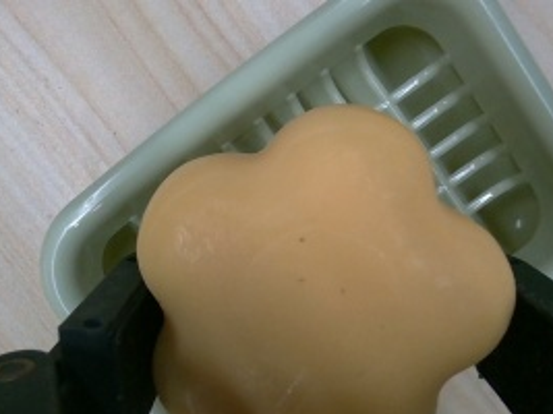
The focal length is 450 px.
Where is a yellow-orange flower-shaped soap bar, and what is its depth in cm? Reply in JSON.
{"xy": [330, 284], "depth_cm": 6.7}
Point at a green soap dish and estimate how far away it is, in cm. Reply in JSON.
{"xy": [425, 58], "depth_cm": 11.6}
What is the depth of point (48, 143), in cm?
13.3
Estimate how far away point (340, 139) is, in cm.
6.8
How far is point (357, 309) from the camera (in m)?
0.07
